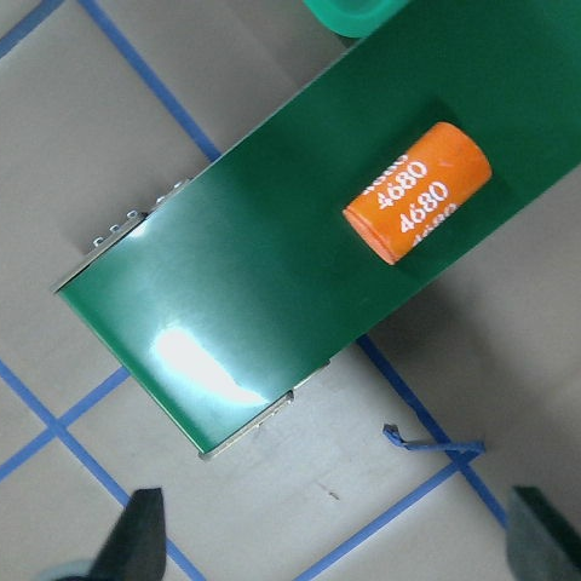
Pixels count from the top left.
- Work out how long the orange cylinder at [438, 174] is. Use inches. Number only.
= 3.5
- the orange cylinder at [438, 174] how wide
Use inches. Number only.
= 1.8
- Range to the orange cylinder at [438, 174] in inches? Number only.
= 13.4
